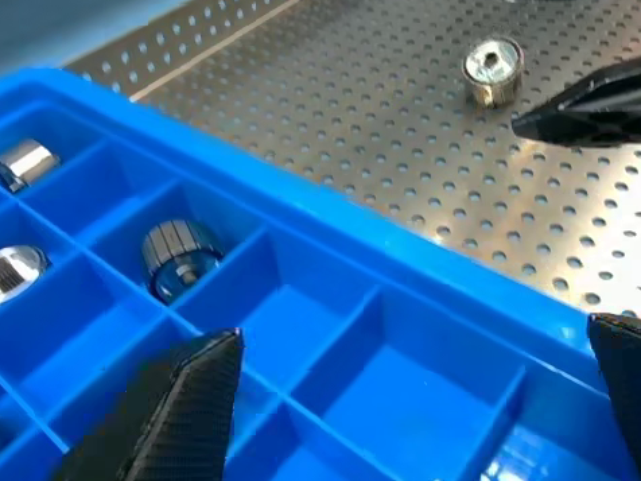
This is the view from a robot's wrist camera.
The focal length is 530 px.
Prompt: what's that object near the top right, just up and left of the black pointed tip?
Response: it's a small shiny silver cylinder that looks like a metal knob or roller.

Prompt: Which sits closer to the camera, pixel (162, 376) or pixel (637, 248), in this frame?
Response: pixel (162, 376)

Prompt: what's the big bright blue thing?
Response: it's a plastic tray divided into lots of small compartments.

Prompt: Any idea how far pixel (379, 99) is from pixel (275, 127)?
Response: 74 millimetres

Prompt: Which one is deeper in the image, pixel (470, 396) or pixel (275, 127)?
Response: pixel (275, 127)

Prompt: The steel tray at (335, 61) nearer to the lens than the metal rollers at (493, 70)? (Y/N)
Response: N

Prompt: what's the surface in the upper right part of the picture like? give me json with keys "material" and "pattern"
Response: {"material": "metal", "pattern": "rows of small holes"}

